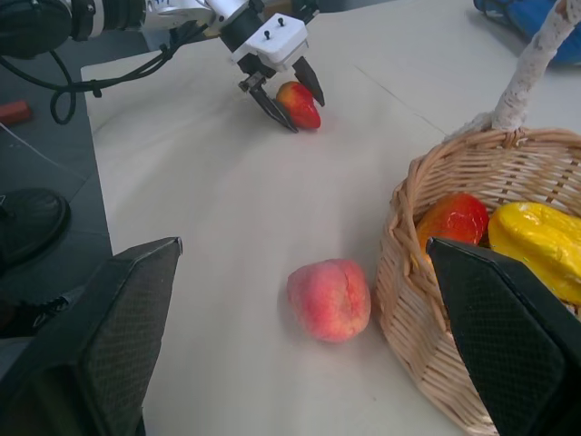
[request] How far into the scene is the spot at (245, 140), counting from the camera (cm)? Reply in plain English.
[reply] In this image, the depth of the spot at (245, 140) is roughly 45.2 cm.
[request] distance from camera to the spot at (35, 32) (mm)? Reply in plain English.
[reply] The spot at (35, 32) is at a depth of 291 mm.
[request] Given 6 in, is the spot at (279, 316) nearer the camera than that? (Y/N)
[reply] N.
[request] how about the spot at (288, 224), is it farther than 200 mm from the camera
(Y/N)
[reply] Y.
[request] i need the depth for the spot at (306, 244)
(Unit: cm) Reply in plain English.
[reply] The spot at (306, 244) is at a depth of 33.9 cm.
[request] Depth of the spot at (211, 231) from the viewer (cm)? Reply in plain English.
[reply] Looking through the camera, the spot at (211, 231) is about 35.9 cm away.
